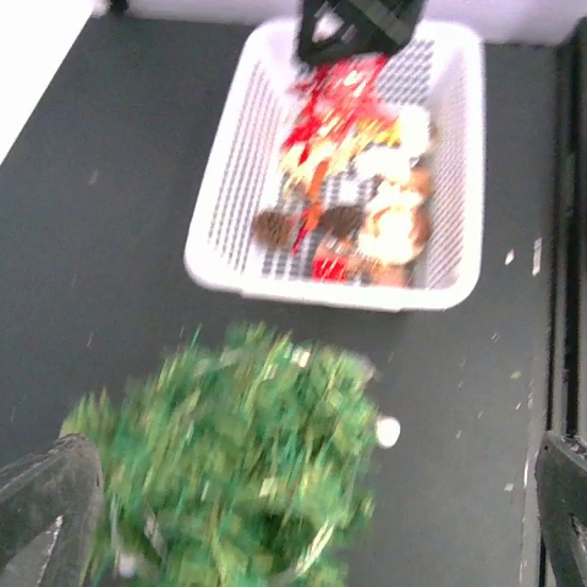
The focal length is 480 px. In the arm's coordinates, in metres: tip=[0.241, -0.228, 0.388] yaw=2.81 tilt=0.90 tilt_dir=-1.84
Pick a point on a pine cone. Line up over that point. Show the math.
Pine cone: at (339, 220)
Where the gripper would land: (348, 499)
Gap right in the picture ≈ -0.012 m
Gap up in the picture ≈ 0.291 m
Picture right, in the arm's axes = (cos(yaw), sin(yaw)) = (cos(2.81), sin(2.81)) = (-0.946, 0.326)
Picture up, in the arm's axes = (-sin(yaw), cos(yaw)) = (-0.326, -0.946)
Move = gap right × picture right + gap up × picture up = -0.012 × (-0.946, 0.326) + 0.291 × (-0.326, -0.946) = (-0.084, -0.279) m
Goal = tip + move = (0.241, -0.228) + (-0.084, -0.279) = (0.157, -0.507) m
Distance to move = √((-0.084)² + (-0.279)²) = 0.291 m
Lined up before moving (within 0.02 m)? 0.291 ≥ 0.02, so no
